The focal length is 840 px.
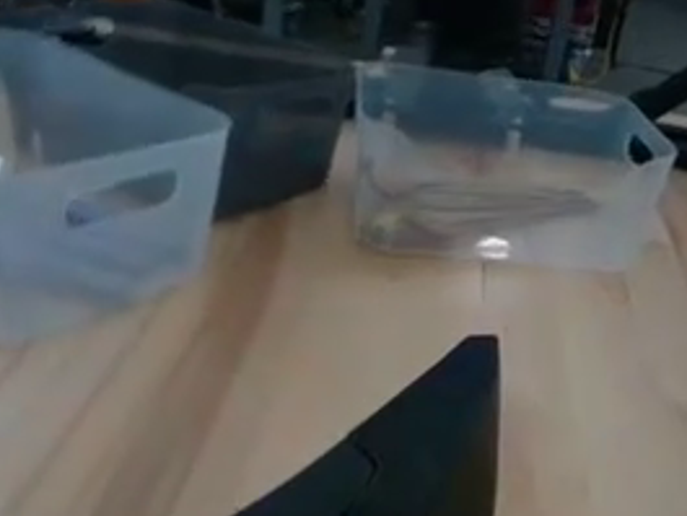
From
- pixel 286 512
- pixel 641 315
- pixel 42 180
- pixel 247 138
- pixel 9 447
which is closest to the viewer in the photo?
pixel 286 512

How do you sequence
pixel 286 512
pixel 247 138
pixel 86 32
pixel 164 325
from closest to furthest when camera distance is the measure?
1. pixel 286 512
2. pixel 164 325
3. pixel 247 138
4. pixel 86 32

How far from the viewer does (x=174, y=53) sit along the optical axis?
591mm

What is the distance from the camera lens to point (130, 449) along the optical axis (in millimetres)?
343

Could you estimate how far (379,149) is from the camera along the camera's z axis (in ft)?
1.568

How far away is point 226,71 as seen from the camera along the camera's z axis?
589 millimetres

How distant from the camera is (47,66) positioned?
54.9cm

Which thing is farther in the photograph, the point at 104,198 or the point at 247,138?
the point at 247,138

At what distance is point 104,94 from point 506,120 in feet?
0.847

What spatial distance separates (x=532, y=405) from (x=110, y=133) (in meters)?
0.287

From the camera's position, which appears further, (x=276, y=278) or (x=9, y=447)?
(x=276, y=278)

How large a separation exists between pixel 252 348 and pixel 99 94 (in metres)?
0.194

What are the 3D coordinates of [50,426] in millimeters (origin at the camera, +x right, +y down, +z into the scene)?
(-108, 64, 352)

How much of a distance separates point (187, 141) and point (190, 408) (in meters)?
0.127

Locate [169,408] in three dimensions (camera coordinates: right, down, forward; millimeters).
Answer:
(-68, 61, 366)

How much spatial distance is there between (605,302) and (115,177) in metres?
0.266

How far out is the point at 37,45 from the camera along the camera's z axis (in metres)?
0.552

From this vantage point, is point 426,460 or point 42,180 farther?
point 42,180

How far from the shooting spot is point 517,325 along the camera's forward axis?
0.440 meters

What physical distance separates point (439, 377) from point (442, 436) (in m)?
0.016

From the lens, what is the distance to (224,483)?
328 mm

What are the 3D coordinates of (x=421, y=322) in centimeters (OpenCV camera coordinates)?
(4.1, 3.3, 43.7)

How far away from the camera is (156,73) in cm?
59.5
